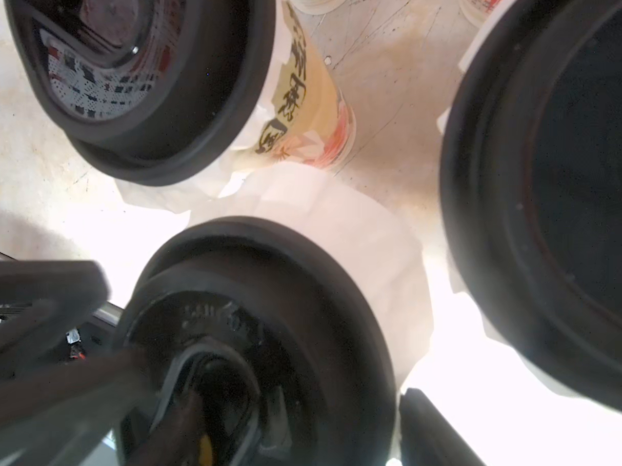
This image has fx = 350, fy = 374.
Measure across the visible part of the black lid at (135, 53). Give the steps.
Physical size ~ 7.6 cm
Edges: (20, 53), (270, 53)
Size in the image = 270 - 20 = 250 px
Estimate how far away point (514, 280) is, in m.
0.065
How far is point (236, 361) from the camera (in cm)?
8.5
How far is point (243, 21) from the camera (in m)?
0.096
